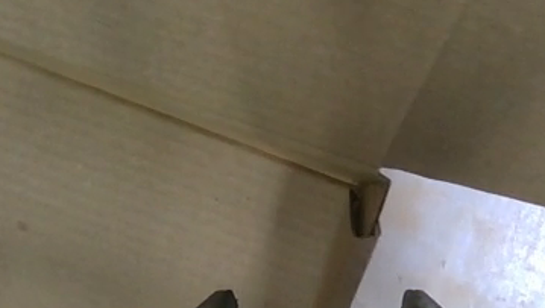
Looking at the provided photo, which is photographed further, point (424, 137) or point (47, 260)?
point (47, 260)

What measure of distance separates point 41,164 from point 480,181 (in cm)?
12.3

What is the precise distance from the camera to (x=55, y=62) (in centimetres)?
18.9

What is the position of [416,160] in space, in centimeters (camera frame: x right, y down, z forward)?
(3.9, 0.2, 17.4)

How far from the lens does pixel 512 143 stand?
0.544ft

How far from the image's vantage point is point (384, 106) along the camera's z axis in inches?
6.67

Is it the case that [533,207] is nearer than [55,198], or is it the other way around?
[533,207]

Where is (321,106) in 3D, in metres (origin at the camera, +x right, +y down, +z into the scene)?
(0.013, -0.012, 0.174)

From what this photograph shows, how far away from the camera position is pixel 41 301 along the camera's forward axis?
7.80 inches

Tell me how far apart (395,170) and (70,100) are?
92 millimetres

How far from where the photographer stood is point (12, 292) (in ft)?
0.654

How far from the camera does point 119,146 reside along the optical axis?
190 mm

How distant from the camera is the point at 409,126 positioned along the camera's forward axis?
6.70 inches

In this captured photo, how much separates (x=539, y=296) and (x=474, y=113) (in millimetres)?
56

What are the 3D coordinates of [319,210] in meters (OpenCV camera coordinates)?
(0.013, 0.016, 0.181)

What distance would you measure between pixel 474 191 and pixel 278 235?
0.056 metres

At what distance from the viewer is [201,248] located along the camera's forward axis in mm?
189

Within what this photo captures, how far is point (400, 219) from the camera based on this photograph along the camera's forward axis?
18.0 centimetres

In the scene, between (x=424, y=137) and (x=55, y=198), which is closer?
(x=424, y=137)

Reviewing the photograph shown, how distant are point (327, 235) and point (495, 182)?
4.8 centimetres

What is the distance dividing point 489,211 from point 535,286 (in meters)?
0.025
